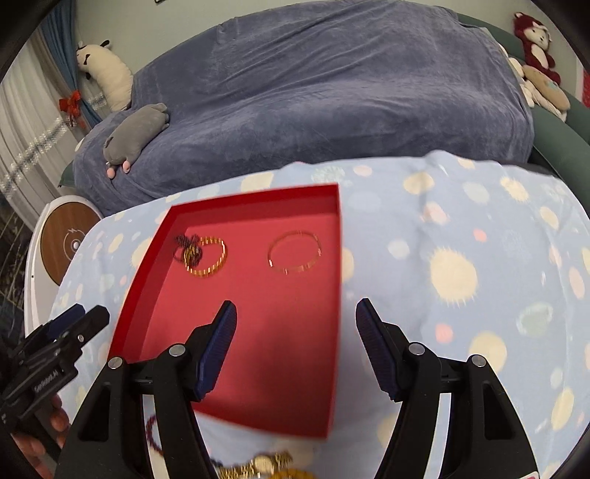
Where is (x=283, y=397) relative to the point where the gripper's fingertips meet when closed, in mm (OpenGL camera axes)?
(-13, -92, -38)

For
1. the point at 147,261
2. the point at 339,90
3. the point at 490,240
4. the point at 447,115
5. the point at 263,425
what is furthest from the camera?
the point at 339,90

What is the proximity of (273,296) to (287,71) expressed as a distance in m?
1.028

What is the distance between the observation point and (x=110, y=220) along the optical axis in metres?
0.458

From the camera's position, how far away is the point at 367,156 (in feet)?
2.324

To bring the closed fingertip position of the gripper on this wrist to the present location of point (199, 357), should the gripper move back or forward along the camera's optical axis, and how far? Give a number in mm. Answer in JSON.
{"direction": "back", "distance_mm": 59}

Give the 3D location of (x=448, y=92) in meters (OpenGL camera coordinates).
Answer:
(0.580, 0.593, -0.571)

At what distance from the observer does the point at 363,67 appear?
728 mm

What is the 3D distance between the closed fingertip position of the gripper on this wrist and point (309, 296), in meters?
0.094

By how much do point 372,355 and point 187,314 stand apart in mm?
222

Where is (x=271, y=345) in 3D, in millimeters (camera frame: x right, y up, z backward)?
(-23, -91, -199)

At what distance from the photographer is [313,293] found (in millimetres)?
223

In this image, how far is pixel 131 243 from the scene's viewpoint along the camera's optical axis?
363 millimetres

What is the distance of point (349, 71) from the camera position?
74.7 cm

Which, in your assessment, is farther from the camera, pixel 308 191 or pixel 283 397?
pixel 308 191

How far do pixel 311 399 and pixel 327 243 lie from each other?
164 mm

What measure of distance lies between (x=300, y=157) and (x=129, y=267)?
615mm

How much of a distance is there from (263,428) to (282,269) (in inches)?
6.49

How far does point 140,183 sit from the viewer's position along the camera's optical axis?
2.680 ft

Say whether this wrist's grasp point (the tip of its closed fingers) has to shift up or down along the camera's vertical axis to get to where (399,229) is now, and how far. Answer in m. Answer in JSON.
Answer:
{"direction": "up", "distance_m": 0.058}

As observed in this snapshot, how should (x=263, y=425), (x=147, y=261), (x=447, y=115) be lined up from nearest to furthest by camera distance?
(x=263, y=425) → (x=147, y=261) → (x=447, y=115)

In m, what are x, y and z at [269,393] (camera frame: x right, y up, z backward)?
(-0.024, -0.128, -0.171)

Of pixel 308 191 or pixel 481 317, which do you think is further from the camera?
pixel 308 191

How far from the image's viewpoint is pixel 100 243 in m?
0.405

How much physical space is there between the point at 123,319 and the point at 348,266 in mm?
268

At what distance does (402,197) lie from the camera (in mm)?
274
